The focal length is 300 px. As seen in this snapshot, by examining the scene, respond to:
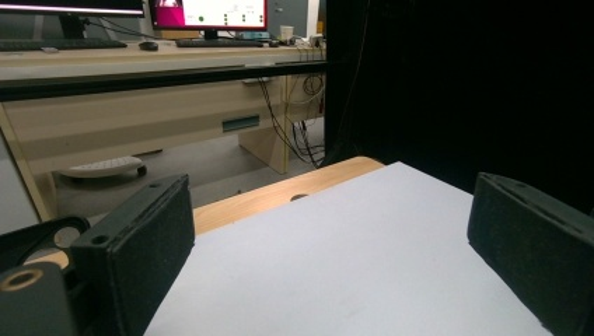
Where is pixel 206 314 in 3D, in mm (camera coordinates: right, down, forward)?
(-95, 155, 318)

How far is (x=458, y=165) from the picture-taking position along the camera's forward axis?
1336mm

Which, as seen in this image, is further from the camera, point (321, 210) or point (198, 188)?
point (198, 188)

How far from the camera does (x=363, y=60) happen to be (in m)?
1.437

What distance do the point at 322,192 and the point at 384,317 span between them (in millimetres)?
253

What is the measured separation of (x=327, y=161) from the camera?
167.4 centimetres

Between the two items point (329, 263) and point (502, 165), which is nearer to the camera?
point (329, 263)

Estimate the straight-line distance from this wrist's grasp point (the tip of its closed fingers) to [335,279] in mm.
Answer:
288

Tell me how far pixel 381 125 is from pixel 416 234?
4.294 ft

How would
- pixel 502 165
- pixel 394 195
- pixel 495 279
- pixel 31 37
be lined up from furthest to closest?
pixel 31 37, pixel 502 165, pixel 394 195, pixel 495 279

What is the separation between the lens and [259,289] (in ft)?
1.147

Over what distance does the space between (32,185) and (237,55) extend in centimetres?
97.5

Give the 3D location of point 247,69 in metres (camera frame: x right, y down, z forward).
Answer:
(-0.185, -0.366, 1.134)

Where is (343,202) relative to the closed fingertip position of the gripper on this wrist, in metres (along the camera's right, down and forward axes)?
(0.070, 0.053, 0.404)

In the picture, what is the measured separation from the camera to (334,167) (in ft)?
2.226

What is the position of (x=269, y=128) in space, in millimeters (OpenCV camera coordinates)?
(-166, -239, 1870)

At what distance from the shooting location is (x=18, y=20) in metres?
1.489

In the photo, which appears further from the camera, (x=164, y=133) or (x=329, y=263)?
(x=164, y=133)

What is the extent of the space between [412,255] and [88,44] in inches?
60.77

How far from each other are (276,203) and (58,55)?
1.116m

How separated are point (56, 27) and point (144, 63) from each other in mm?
793

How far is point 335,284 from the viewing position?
360 mm

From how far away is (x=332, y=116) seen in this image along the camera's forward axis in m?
1.586

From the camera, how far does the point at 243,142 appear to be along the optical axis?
222.6 cm

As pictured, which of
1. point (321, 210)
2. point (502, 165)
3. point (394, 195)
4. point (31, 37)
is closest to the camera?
point (321, 210)

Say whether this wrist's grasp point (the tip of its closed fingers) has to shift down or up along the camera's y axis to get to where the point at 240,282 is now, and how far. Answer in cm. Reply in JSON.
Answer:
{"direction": "down", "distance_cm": 12.9}

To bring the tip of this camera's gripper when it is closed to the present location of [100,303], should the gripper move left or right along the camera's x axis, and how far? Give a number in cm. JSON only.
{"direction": "left", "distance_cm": 4.8}
